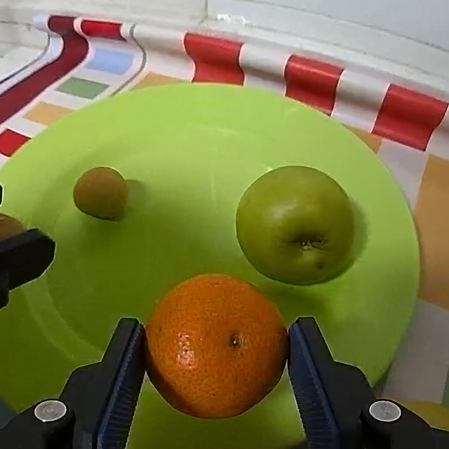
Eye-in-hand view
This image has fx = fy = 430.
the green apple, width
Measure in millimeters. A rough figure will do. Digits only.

49

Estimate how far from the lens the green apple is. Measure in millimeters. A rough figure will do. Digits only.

162

